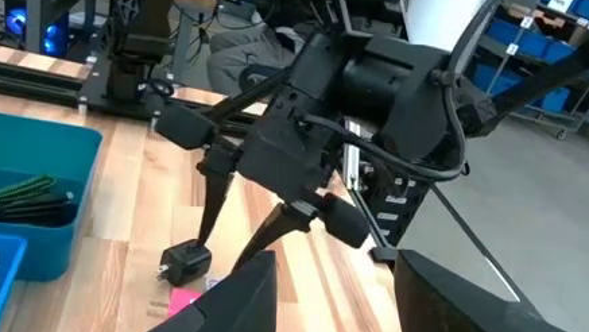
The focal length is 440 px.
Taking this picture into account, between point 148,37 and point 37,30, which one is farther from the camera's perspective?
point 37,30

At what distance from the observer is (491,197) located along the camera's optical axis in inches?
129.12

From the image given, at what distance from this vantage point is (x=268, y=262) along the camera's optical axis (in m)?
0.096

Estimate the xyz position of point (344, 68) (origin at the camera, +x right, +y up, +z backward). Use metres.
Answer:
(0.036, 0.070, -0.320)

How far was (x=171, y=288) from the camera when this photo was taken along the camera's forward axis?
16.63 inches

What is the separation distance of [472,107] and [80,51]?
102.35 inches

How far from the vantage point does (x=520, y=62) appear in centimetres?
508.6

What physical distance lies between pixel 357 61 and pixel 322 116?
0.046 m

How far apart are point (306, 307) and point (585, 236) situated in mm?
3504

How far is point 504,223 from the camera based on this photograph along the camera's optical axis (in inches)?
116.67

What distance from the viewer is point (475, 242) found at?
2.574m

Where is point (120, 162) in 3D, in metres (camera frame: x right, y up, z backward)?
(-0.232, 0.004, -0.588)

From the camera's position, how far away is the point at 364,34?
12.21 inches

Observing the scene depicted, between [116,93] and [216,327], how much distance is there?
0.689 meters

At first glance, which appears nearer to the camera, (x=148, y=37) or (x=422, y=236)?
(x=148, y=37)

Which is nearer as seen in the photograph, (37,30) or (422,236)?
(37,30)

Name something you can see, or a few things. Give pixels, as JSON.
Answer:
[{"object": "cord", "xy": [15, 196]}]

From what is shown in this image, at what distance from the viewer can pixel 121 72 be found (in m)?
0.670
